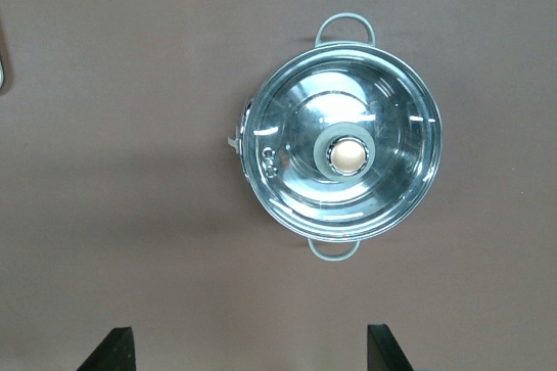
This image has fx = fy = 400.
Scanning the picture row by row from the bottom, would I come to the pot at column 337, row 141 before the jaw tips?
No
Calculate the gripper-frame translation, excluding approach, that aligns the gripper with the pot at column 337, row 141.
Right 80 millimeters and up 79 millimeters
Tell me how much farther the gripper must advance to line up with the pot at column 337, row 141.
Around 283 millimeters
